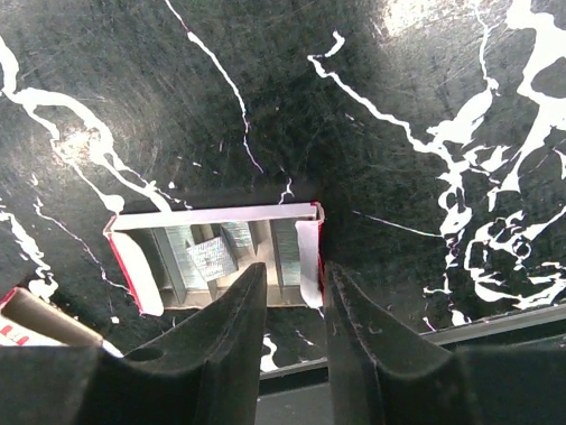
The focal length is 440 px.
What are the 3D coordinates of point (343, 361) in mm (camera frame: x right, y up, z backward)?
(13, -31, -91)

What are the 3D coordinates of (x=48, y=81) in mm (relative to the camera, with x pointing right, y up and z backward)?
(-65, 36, -124)

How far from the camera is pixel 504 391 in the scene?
31 mm

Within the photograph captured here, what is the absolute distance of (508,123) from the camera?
0.12 meters

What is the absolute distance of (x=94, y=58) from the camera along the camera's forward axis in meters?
0.12

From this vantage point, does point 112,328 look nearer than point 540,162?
No

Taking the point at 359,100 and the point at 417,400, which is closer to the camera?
the point at 417,400

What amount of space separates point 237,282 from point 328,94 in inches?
2.30

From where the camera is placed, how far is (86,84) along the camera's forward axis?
124 mm

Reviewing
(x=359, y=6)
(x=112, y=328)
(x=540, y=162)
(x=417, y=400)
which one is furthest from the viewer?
(x=112, y=328)

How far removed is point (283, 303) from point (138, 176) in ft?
0.23

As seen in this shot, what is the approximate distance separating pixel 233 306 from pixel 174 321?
0.09 meters

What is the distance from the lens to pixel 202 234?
0.492 ft

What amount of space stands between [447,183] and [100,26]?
108 millimetres

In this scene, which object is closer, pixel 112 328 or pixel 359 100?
pixel 359 100

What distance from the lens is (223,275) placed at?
15.7 centimetres

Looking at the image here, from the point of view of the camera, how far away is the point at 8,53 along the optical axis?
0.392 feet

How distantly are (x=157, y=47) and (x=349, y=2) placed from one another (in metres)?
0.05

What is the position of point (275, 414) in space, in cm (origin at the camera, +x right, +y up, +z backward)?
(-0.4, -10.4, -22.5)

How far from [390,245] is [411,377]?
0.11m

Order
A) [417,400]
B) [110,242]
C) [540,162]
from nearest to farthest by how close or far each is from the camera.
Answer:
[417,400] < [540,162] < [110,242]

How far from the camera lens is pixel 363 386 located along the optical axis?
0.207ft

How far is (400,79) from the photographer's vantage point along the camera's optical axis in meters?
0.12
